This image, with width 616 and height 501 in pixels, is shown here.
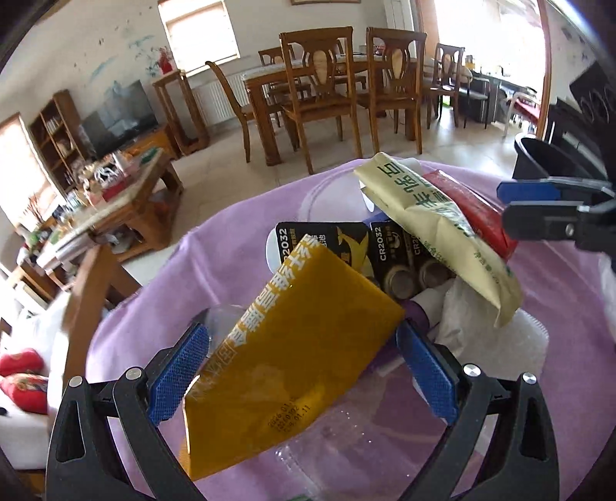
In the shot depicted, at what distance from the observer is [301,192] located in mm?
220

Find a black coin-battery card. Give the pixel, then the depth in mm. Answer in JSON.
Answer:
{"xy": [370, 251], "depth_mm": 120}

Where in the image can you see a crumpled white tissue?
(458, 312)

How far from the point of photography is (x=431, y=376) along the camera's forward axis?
72 mm

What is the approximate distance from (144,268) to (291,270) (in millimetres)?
1641

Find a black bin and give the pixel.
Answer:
(547, 162)

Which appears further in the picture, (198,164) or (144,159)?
(198,164)

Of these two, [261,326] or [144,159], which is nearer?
[261,326]

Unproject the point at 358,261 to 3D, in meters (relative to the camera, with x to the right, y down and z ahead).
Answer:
(0.028, 0.002, 0.119)

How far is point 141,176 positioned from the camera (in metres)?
1.286

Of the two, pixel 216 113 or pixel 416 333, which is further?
pixel 216 113

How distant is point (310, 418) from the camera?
87 mm

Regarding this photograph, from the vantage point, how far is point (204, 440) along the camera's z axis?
0.250 ft

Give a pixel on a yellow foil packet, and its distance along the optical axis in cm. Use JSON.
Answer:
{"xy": [297, 347], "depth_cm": 8.9}

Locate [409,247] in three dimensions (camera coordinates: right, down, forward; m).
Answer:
(0.057, -0.006, 0.118)

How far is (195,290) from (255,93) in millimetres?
1734

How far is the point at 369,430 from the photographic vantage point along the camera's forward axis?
0.093m

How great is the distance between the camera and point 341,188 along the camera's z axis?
214mm

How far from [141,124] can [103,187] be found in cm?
169.6

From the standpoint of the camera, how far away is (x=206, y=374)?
8.5 centimetres

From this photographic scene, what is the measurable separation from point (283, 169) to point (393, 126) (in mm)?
1302
